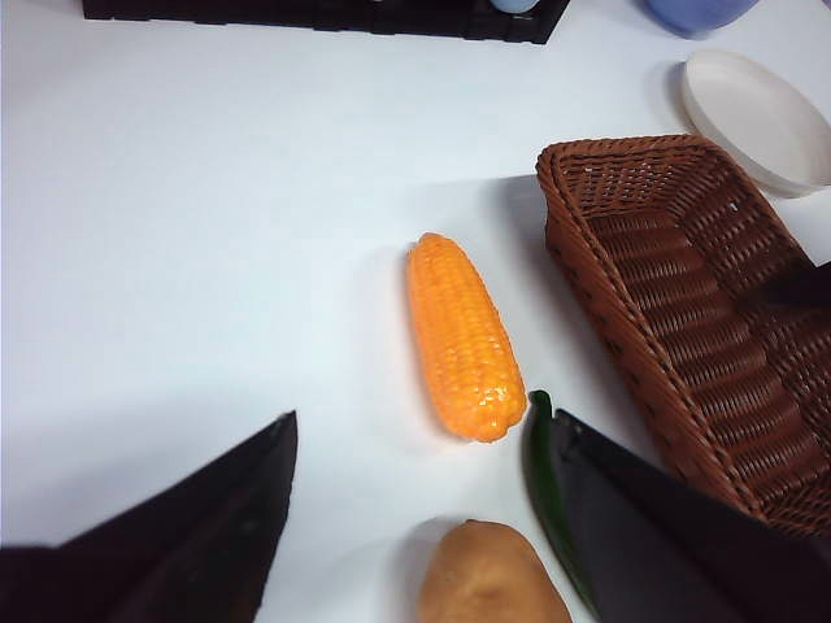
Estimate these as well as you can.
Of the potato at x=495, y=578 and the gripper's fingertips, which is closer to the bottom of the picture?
The potato at x=495, y=578.

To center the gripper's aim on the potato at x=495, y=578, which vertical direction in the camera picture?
Down.

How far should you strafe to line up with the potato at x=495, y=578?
Right 0.028 metres.

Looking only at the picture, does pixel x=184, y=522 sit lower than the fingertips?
Yes.

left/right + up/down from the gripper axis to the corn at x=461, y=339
Right 0.020 metres; down 0.053 metres.

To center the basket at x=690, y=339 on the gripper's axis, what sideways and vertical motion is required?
Right 0.185 metres; down 0.091 metres.

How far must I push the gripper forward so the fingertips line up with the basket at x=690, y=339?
0.267 metres.

